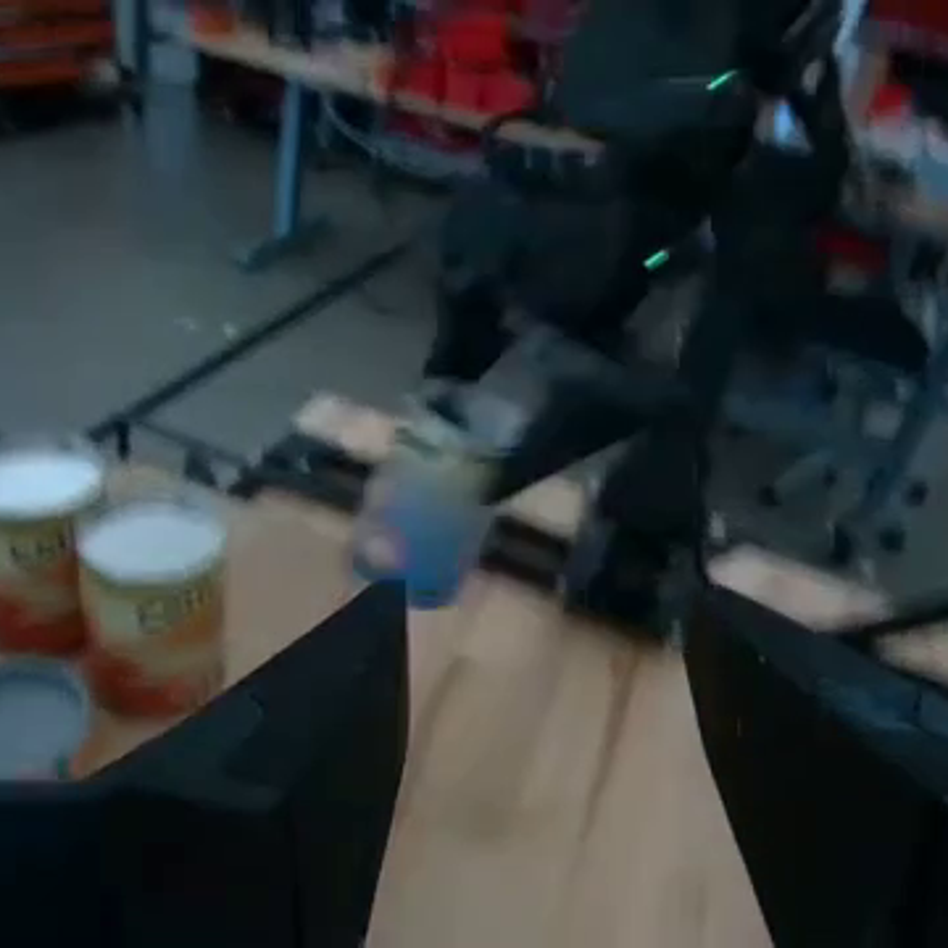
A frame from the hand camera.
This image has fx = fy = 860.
Operator: how wide would u say the carrot can @ column 154, row 543 is
Report lengths in m.
Robot: 0.060 m
Operator: How much does the carrot can @ column 154, row 543 measure along its longest side? Report lengths in m.
Robot: 0.105 m
